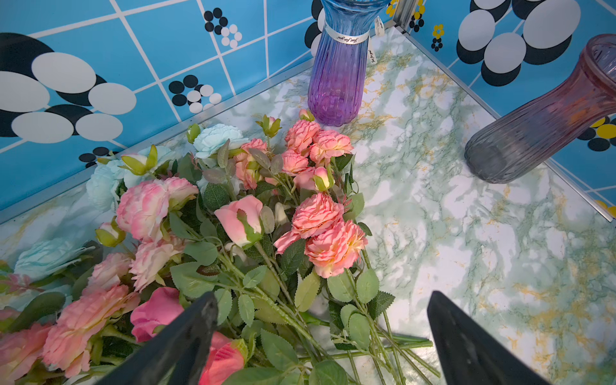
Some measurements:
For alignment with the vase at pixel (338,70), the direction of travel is right.
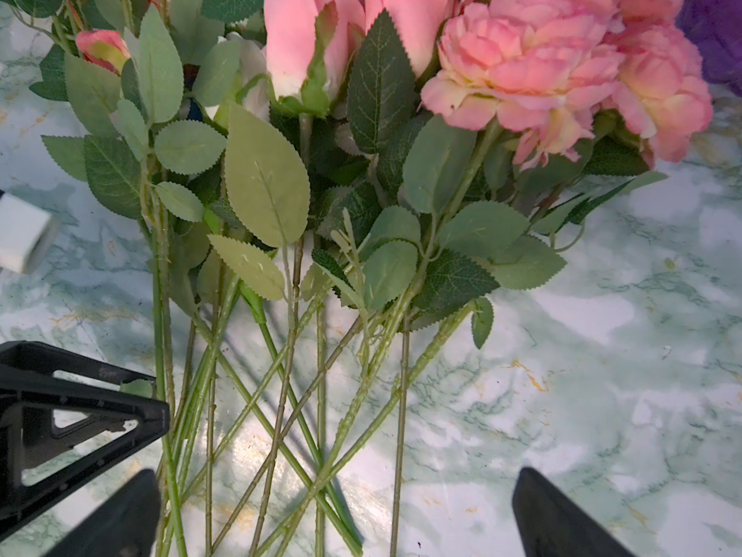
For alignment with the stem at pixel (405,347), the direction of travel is right.
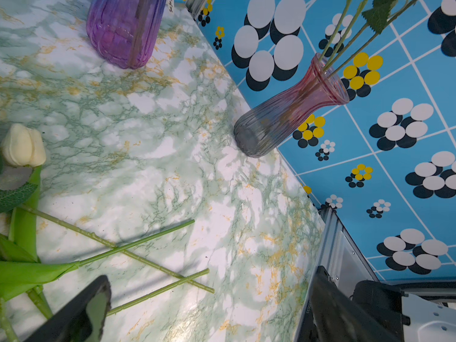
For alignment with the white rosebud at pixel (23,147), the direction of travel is left.
